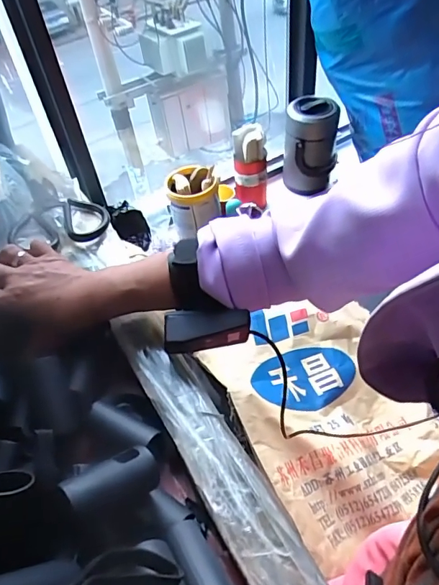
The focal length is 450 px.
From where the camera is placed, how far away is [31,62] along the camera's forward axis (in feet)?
2.93

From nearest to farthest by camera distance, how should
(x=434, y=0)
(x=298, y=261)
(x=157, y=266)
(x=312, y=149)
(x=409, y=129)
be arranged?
(x=298, y=261) → (x=157, y=266) → (x=434, y=0) → (x=409, y=129) → (x=312, y=149)

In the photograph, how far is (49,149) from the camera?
3.502ft

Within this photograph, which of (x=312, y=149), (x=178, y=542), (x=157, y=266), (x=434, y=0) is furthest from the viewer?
(x=312, y=149)

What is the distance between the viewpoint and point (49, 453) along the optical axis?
10.84 inches

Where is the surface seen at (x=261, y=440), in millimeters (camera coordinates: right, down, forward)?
(81, 283, 867)

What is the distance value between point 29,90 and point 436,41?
0.84m

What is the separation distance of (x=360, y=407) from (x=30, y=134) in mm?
970

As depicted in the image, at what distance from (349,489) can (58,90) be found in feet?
3.31

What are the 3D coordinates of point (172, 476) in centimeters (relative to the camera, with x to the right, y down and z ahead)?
(-3.6, 13.9, 34.1)

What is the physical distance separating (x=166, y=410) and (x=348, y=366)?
78.3 cm

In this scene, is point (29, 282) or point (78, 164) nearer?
point (29, 282)

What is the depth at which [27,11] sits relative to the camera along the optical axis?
802mm

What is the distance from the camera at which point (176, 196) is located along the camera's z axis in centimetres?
107.4

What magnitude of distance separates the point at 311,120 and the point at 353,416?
738mm

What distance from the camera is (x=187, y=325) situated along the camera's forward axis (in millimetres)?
362

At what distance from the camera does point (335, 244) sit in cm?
29.2

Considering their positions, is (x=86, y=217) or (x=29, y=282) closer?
(x=29, y=282)

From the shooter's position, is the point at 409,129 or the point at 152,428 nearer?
the point at 152,428

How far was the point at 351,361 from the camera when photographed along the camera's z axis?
1061mm

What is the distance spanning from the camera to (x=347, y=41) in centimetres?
100.8

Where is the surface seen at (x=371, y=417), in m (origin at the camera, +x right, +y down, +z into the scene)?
(0.344, 0.282, 1.023)

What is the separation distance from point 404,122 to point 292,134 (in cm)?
27.7
